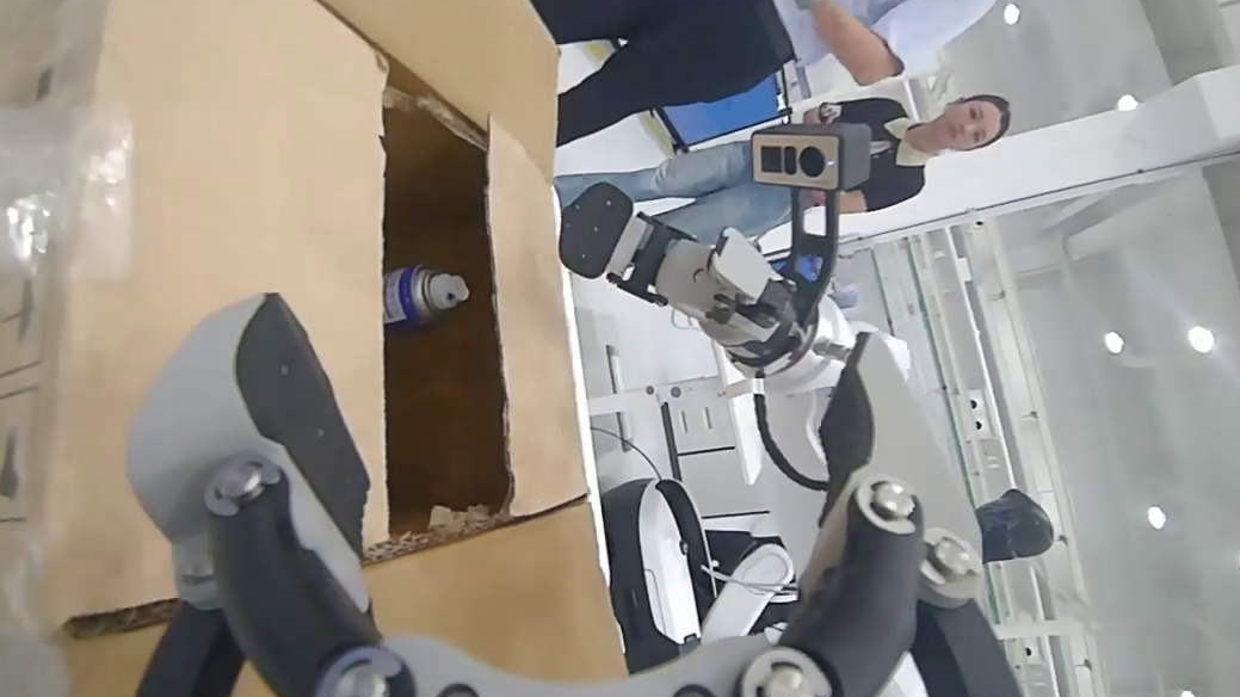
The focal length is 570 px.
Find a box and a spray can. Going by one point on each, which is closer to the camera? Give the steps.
Box: pixel (301, 76), depth ≈ 21.9 cm
Spray can: pixel (417, 296), depth ≈ 36.5 cm
Comparison: 21.9 < 36.5
Answer: box
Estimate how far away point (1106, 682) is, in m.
4.645
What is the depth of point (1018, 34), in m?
5.131
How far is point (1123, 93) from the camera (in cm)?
428.4
